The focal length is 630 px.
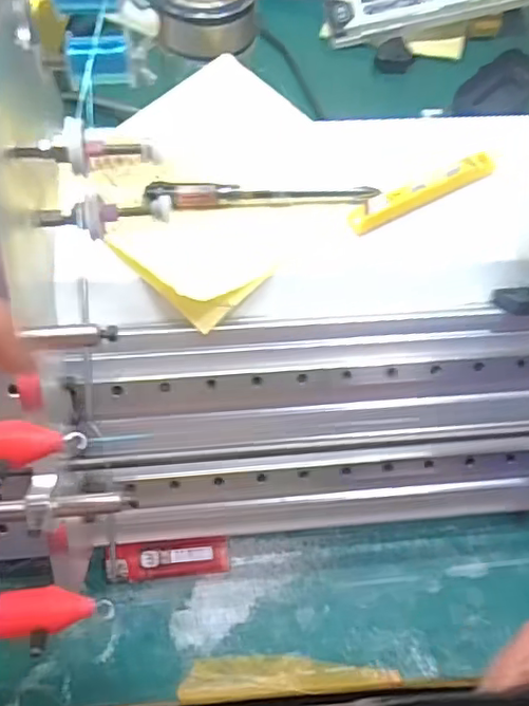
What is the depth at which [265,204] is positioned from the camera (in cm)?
36.9

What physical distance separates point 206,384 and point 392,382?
0.339ft

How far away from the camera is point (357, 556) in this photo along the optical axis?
0.410 meters

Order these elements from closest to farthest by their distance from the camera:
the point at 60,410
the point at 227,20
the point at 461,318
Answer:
the point at 60,410 → the point at 461,318 → the point at 227,20

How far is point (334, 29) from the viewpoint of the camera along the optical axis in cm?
67.2

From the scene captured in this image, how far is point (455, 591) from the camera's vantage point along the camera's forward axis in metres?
0.399

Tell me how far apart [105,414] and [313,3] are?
0.559m

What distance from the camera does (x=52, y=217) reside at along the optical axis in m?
0.305

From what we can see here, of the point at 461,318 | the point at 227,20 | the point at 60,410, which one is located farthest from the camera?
the point at 227,20

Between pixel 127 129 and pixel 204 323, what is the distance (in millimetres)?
137

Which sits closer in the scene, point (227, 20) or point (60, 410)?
point (60, 410)

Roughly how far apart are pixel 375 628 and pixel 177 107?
34.5 centimetres

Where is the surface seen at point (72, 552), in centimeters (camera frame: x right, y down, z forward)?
(-10.1, 10.5, 33.0)

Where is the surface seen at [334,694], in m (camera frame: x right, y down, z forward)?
(0.044, 0.214, 0.387)

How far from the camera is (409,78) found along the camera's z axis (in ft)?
2.147

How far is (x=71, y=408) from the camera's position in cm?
33.2

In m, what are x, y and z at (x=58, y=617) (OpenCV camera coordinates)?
(-0.092, 0.118, 0.278)

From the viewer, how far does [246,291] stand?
0.345 meters

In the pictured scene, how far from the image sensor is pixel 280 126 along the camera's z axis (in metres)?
0.402

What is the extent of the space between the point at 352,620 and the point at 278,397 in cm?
15.7

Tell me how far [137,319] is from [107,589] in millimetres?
174

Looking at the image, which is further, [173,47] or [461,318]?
[173,47]
